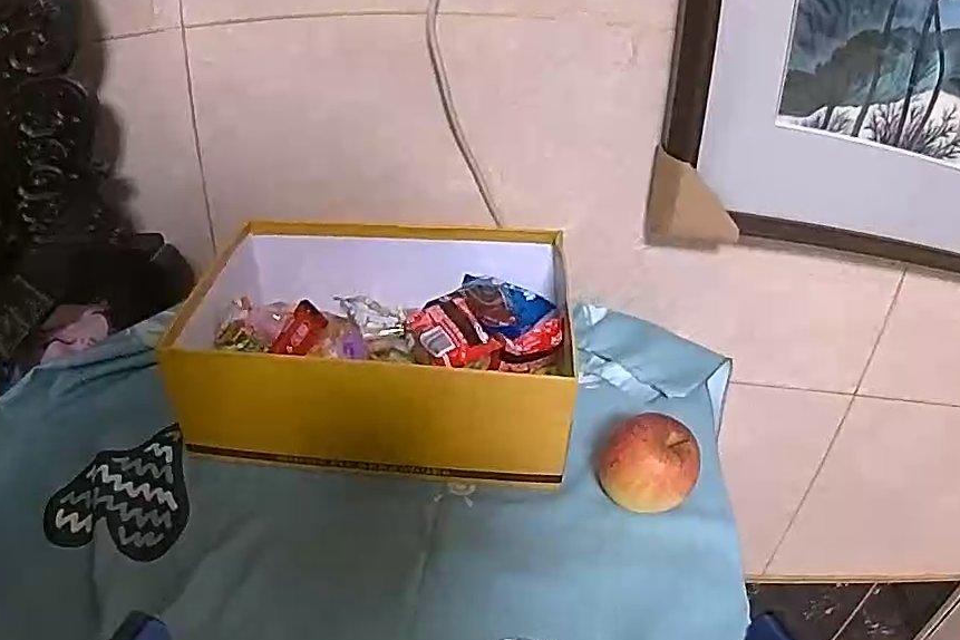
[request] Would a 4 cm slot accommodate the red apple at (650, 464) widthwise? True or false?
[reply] false
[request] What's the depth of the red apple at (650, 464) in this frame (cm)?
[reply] Approximately 50.2 cm.
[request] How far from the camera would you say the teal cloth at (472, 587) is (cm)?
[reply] The depth is 49.1 cm.
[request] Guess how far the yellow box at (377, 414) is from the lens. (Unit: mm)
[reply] Estimated at 519 mm.
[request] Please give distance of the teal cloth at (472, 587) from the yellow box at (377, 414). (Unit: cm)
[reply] That's roughly 14.8 cm.
